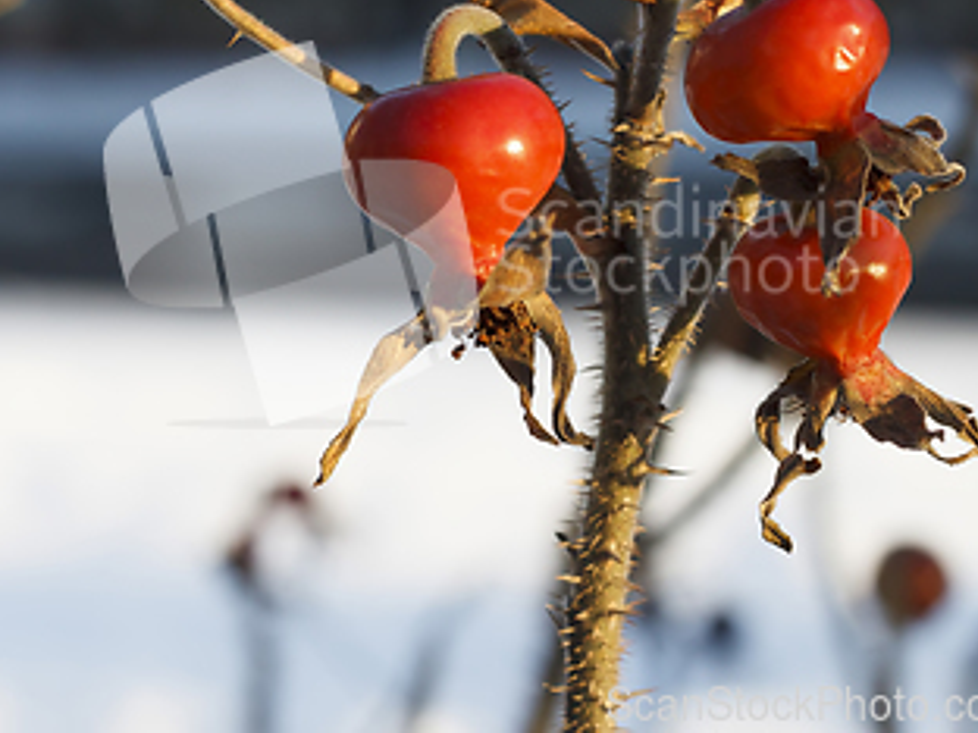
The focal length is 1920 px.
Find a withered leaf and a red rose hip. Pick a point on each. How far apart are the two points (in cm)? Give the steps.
Withered leaf: at (521, 4), depth ≈ 19.3 cm
Red rose hip: at (788, 67), depth ≈ 19.0 cm
Offset in the image plane ≈ 2.7 cm
Depth offset = 19.3 - 19.0 = 0.3 cm
Straight-line distance = sqrt(offset in the image plane^2 + depth offset^2) = sqrt(2.7^2 + 0.3^2) = 2.7 cm
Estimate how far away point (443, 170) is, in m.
0.189
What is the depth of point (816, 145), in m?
0.198
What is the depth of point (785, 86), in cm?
19.0
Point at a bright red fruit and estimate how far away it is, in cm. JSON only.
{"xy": [471, 158], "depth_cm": 18.7}
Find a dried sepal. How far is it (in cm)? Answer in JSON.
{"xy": [869, 411], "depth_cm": 19.4}
